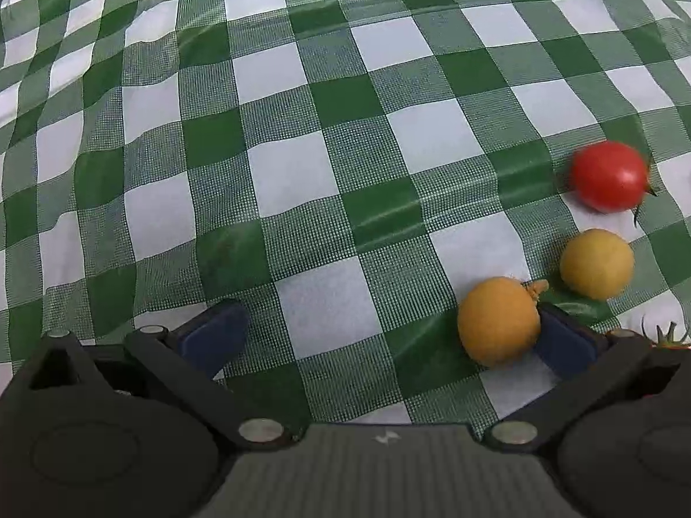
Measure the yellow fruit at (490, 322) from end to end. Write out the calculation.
Physical size: about 2.7 cm
Edge pixels: (458, 335), (536, 306)
Apparent size = sqrt((536 - 458)^2 + (335 - 306)^2) = 83 px
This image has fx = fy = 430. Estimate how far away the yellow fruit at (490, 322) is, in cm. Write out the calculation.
Distance = focal length * physical size / apparent size = 430 * 2.7 / 83 = 14.0 cm
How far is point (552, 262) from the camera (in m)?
0.159
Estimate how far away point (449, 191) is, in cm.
17.0
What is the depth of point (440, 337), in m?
0.146
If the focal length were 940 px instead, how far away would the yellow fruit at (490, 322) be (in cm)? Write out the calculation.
Distance = focal length * physical size / apparent size = 940 * 2.7 / 83 = 30.6 cm
